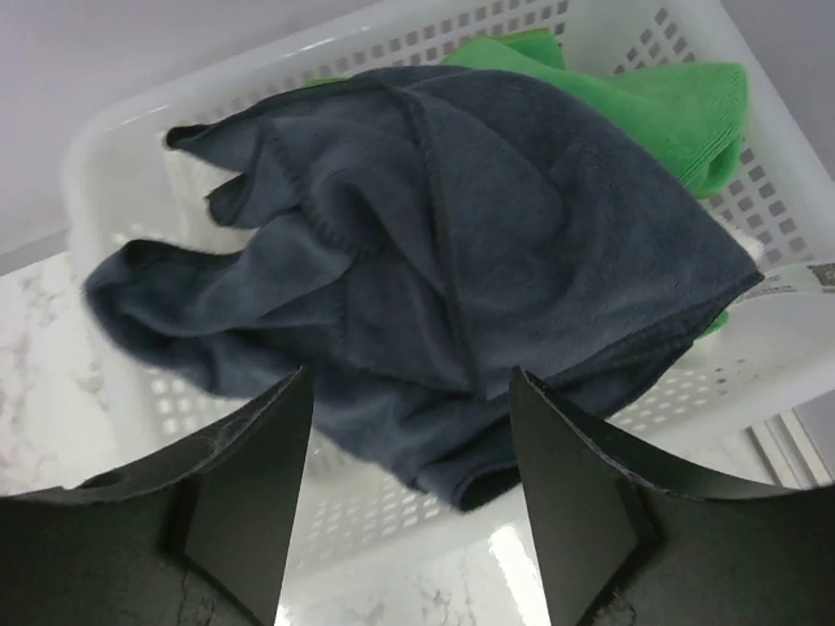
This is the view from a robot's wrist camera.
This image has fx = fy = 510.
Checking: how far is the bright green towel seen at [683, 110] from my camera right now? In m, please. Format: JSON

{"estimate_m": 0.238}

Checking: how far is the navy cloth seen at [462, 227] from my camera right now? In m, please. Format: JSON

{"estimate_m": 0.206}

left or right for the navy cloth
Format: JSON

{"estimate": "right"}

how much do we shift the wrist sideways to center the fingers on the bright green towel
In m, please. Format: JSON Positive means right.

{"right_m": 0.129}

